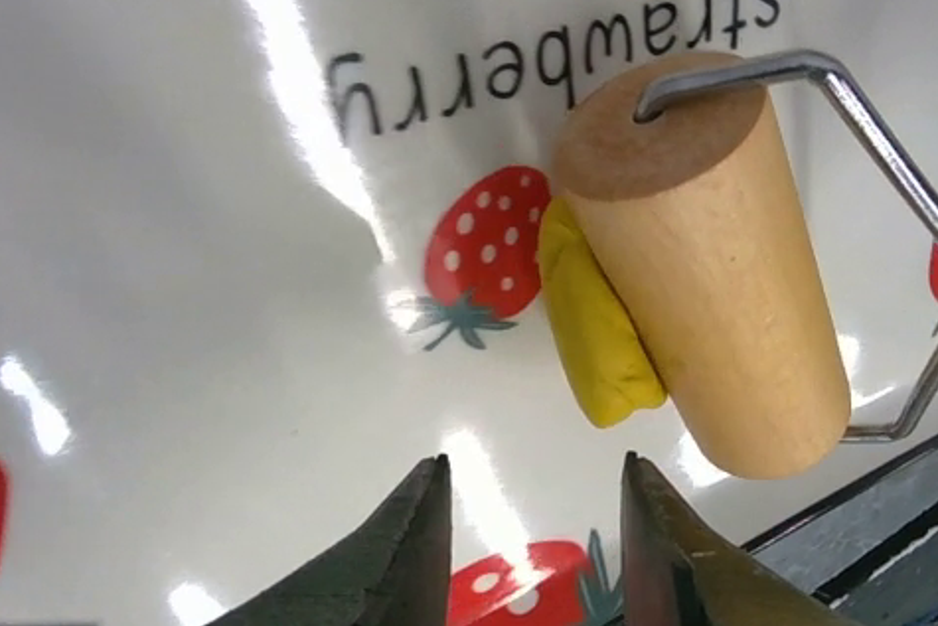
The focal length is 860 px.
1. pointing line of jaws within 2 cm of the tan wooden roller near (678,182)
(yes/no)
No.
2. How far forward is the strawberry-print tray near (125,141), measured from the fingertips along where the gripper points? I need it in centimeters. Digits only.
3.6
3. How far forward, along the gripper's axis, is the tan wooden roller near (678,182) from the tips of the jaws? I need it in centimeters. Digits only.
3.5
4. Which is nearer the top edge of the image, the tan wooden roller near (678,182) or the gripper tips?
The tan wooden roller near (678,182).
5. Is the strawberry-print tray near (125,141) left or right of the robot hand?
left
